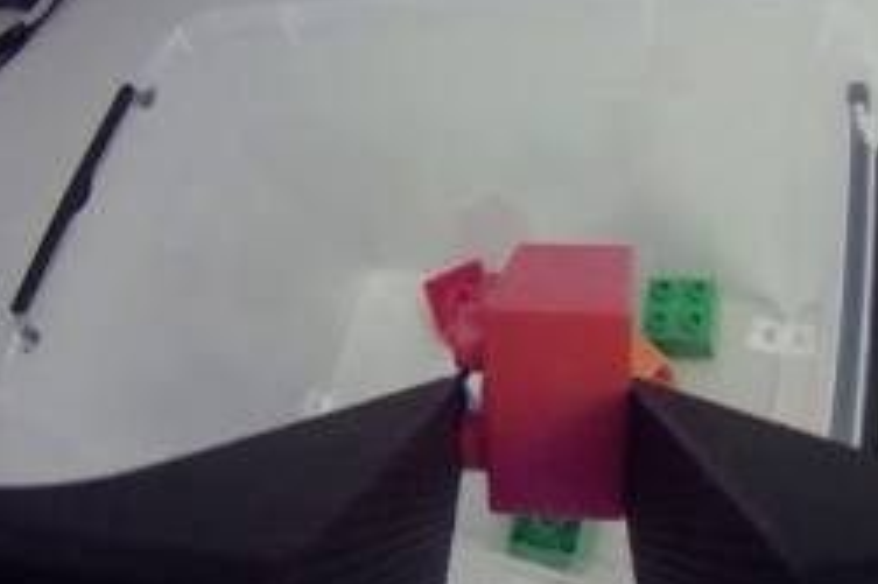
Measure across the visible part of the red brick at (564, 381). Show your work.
Physical span ≈ 2.0 cm
Endpoints: (480, 381), (634, 381)
Span in the image = 634 - 480 = 154 px
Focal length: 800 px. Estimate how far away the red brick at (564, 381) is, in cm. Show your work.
Depth = focal length × physical span / span in the image = 800 × 2.0 / 154 = 10.4 cm
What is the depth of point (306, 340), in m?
0.394
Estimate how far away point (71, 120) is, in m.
0.617
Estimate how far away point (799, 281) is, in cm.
34.7
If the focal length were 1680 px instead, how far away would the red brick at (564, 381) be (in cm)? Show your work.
Depth = focal length × physical span / span in the image = 1680 × 2.0 / 154 = 21.8 cm
